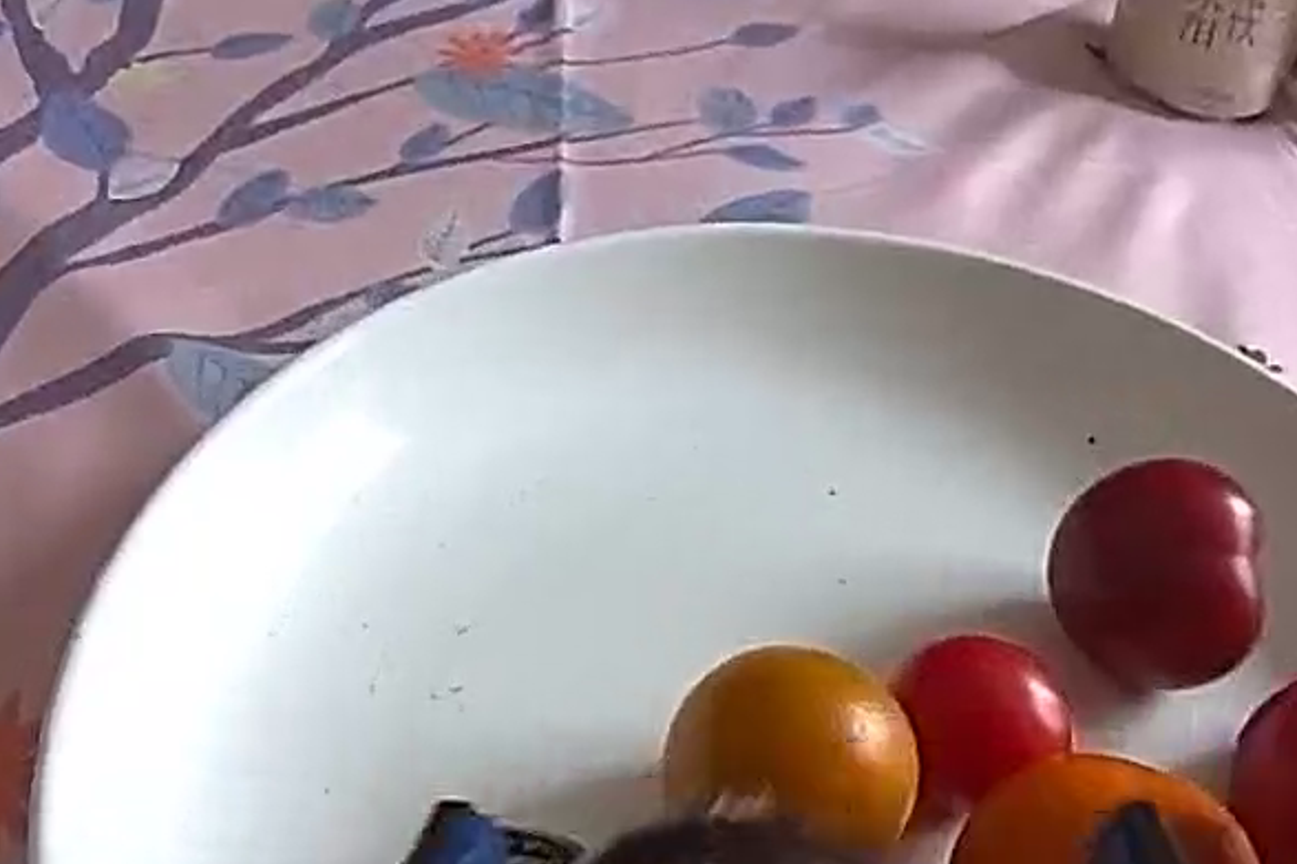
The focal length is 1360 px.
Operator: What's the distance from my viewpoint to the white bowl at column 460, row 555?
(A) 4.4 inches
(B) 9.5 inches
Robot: B
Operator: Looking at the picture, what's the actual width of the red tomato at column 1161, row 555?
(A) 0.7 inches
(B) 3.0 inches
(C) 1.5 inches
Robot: C
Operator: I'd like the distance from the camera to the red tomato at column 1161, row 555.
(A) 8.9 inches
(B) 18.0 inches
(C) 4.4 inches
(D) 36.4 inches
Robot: A
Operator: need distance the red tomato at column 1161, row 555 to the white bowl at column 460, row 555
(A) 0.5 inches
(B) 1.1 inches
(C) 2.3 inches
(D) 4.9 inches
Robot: D
